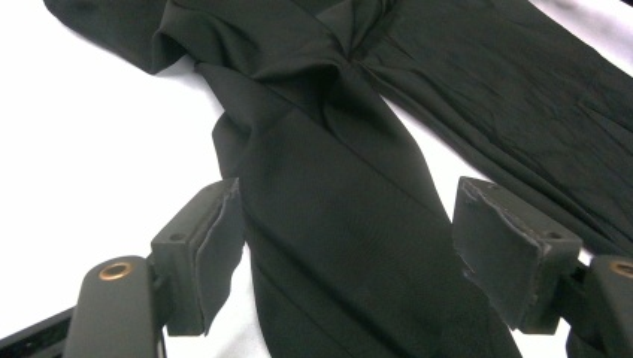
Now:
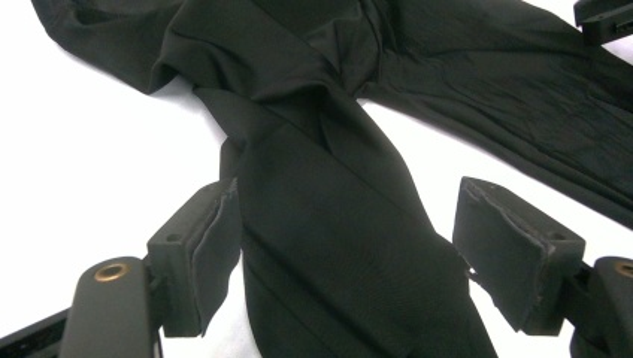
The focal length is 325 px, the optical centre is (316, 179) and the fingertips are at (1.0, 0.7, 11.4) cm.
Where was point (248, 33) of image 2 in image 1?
[254, 6]
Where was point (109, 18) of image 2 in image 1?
out of view
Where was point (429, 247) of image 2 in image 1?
[447, 241]
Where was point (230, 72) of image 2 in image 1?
[233, 46]
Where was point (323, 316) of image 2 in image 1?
[336, 315]
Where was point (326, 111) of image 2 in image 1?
[333, 93]
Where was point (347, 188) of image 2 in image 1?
[361, 179]
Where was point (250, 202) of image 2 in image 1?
[258, 190]
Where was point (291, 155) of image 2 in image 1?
[302, 142]
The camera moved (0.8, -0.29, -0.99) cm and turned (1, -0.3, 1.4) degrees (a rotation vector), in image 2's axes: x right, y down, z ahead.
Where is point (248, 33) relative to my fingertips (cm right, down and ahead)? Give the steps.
Same point in image 1: (254, 6)
Lens distortion: small, but there's too little parallax to triangulate reliably
Depth by eye ≈ 20.8 cm
Right of the camera = (x − centre x) × depth ÷ focal length = (248 − 316) × 20.8 ÷ 325 = -4.4 cm
Down from the camera = (y − centre y) × depth ÷ focal length = (33 − 179) × 20.8 ÷ 325 = -9.3 cm
Offset = (right, down, depth) − fingertips = (-4.4, -9.3, 20.8) − (1.0, 0.7, 11.4) = (-5.4, -10.0, 9.4) cm
Would closing now pinch that exact spot? no
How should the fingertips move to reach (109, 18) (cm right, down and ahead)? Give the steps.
Same point in image 1: out of view, so can't triangulate
Depth by eye ≈ 21.2 cm
Right of the camera ≈ -13.7 cm
Down from the camera ≈ -10.6 cm
Offset = (right, down, depth) − fingertips = (-13.7, -10.6, 21.2) − (1.0, 0.7, 11.4) = (-14.7, -11.3, 9.8) cm
Would closing now pinch that exact spot? no
